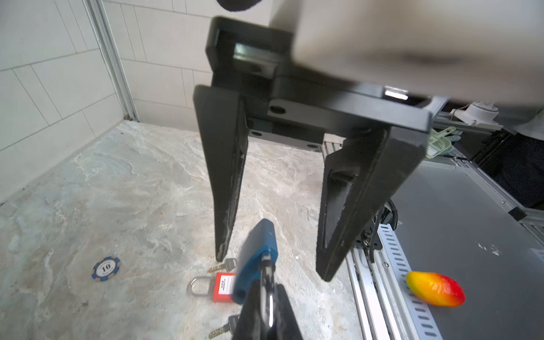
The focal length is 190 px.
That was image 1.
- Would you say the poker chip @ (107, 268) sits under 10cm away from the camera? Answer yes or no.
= No
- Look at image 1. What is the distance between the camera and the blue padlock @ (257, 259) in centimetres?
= 9.5
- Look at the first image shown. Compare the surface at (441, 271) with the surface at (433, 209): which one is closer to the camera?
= surface at (441, 271)
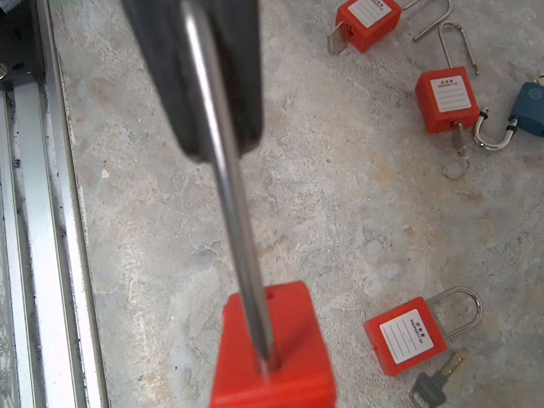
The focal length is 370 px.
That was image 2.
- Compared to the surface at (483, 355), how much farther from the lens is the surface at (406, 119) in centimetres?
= 6.7
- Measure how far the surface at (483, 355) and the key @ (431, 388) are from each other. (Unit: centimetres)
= 4.8
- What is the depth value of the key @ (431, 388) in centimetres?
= 26.1
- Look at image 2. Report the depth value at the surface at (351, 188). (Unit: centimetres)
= 31.6
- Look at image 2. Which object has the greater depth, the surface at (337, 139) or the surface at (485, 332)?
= surface at (337, 139)
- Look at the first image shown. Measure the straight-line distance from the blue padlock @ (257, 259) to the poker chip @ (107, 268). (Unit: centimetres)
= 36.8
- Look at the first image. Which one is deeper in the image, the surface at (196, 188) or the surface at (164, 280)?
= surface at (196, 188)
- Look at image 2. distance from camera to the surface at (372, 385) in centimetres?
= 26.6
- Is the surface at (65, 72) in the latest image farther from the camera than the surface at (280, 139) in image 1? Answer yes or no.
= Yes
